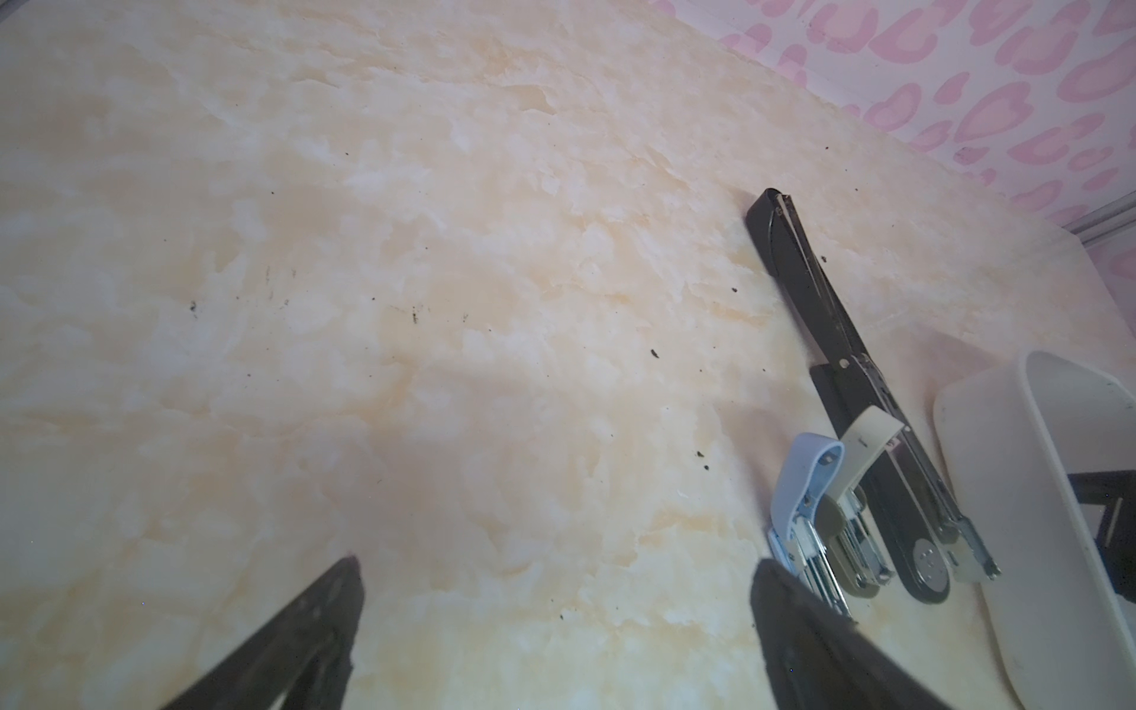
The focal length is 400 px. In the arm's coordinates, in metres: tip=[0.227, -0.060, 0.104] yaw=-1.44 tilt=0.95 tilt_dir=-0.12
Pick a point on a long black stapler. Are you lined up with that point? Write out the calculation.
Long black stapler: at (824, 308)
Going straight down, the gripper lands at: (475, 571)
Offset right in the image ~ 0.236 m
Offset up in the image ~ 0.157 m
Image right, in the arm's axes = (cos(yaw), sin(yaw)) = (cos(-1.44), sin(-1.44)) = (0.130, -0.991)
Image up, in the arm's axes = (-sin(yaw), cos(yaw)) = (0.991, 0.130)
Move = offset right * image right + offset up * image up = 0.236 * (0.130, -0.991) + 0.157 * (0.991, 0.130) = (0.186, -0.213) m
New position = tip + move = (0.227, -0.060) + (0.186, -0.213) = (0.413, -0.273) m
Distance to move = sqrt(0.186**2 + (-0.213)**2) = 0.283 m
Lined up (within 0.02 m)? 0.283 >= 0.02, so no
